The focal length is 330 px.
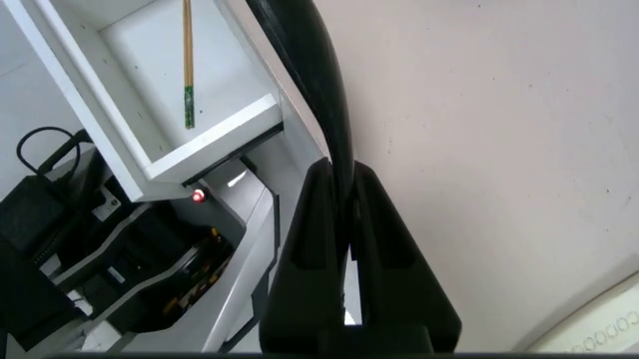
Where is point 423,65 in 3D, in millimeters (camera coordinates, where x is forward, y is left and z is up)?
(158, -53, 56)

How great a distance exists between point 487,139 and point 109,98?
46.6 centimetres

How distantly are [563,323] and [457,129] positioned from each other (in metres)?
0.113

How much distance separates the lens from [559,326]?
162 millimetres

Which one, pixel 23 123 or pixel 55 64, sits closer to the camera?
pixel 55 64

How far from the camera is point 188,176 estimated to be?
550 millimetres

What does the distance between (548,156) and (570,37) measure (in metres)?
0.062

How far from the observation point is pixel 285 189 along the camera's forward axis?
0.866 m

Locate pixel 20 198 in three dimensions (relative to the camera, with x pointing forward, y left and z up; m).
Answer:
(0.625, 0.571, -0.035)

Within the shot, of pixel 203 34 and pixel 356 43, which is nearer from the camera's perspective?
pixel 356 43

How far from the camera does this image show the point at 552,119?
0.162 meters

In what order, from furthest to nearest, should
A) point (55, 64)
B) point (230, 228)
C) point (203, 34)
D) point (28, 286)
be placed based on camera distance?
point (230, 228), point (203, 34), point (55, 64), point (28, 286)

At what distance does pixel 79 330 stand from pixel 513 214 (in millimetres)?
396

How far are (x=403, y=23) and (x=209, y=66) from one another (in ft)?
1.574

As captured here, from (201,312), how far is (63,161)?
1.512ft

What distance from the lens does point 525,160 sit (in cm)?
16.1

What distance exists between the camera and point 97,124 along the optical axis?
15.78 inches

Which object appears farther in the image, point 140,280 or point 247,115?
point 140,280

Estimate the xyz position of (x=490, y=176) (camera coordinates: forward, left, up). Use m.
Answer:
(0.160, -0.087, 0.002)

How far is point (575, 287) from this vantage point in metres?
0.163

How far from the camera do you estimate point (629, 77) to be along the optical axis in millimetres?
165

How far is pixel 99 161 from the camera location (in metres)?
0.690

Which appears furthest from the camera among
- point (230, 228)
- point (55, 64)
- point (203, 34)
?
point (230, 228)
